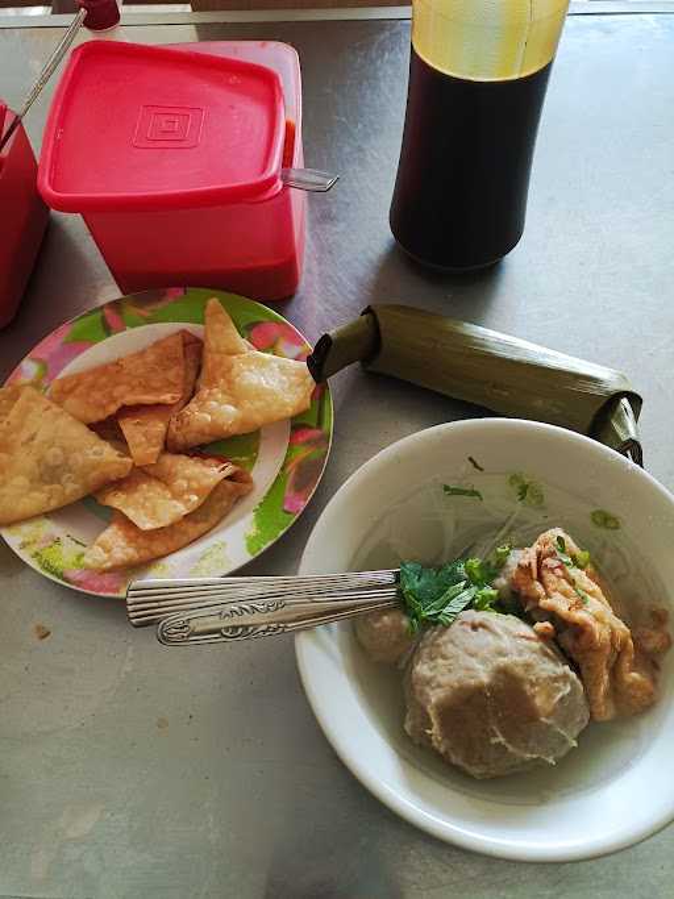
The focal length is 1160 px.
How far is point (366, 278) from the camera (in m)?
0.601
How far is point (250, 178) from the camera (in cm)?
51.0
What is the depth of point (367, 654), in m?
0.441
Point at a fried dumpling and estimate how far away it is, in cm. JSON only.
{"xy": [583, 625], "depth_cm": 42.2}
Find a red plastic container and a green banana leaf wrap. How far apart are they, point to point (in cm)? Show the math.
Red plastic container: at (181, 165), depth ~ 52.0 cm
Green banana leaf wrap: at (487, 373), depth ~ 52.8 cm
Difference in the image plane ~ 16.7 cm
Depth difference = 52.8 - 52.0 = 0.8 cm
Straight-line distance = sqrt(difference in the image plane**2 + depth difference**2) = sqrt(16.7**2 + 0.8**2) = 16.7 cm
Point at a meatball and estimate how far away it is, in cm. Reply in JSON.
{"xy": [492, 695], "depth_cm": 41.2}
